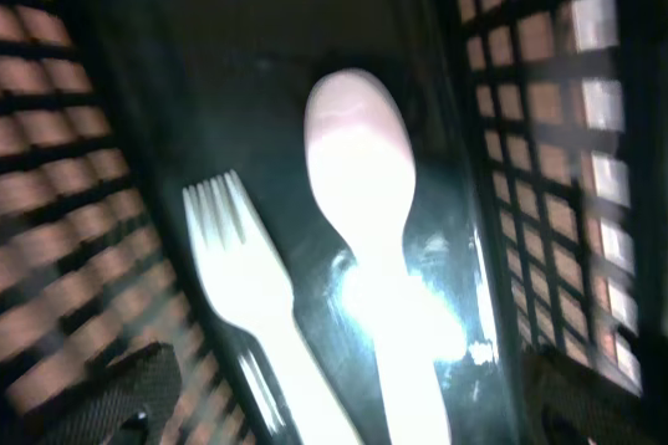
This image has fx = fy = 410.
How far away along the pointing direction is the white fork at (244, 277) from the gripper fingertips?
The white fork at (244, 277) is 0.052 meters ahead.

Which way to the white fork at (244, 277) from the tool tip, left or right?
Should be left.

